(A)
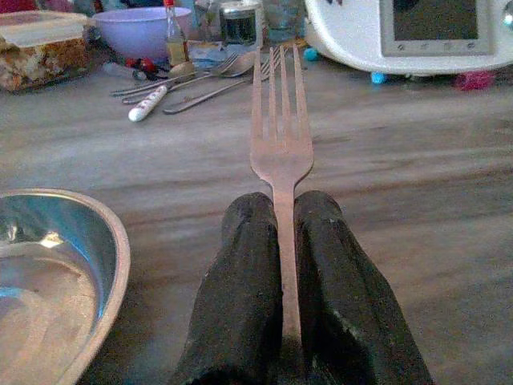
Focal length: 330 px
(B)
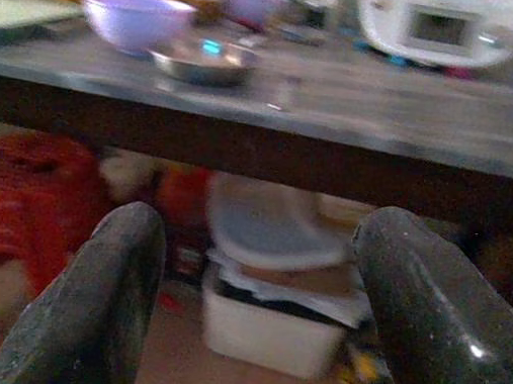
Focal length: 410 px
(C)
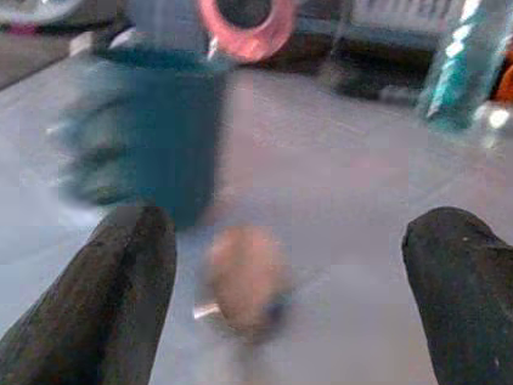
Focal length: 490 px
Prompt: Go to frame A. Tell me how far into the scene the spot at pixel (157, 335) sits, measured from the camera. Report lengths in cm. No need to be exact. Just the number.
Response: 13

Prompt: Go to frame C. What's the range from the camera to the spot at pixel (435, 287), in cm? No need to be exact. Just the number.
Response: 9

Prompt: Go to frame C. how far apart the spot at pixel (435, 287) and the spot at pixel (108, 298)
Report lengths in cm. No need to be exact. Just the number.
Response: 6

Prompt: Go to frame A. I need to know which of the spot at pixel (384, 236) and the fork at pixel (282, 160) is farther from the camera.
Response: spot at pixel (384, 236)

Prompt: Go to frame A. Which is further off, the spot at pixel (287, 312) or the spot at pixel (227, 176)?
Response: spot at pixel (227, 176)

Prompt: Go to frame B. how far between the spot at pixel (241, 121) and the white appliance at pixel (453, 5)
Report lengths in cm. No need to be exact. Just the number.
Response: 54

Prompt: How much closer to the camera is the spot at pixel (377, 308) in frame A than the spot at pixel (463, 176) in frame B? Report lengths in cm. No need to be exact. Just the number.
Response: 36

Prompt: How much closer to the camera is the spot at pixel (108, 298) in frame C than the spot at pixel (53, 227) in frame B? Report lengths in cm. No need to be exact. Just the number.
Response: 60

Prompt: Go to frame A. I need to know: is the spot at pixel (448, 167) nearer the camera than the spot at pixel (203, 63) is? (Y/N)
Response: Y

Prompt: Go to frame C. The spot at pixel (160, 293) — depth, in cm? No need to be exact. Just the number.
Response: 9

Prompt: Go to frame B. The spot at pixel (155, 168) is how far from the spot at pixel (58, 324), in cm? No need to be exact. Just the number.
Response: 105

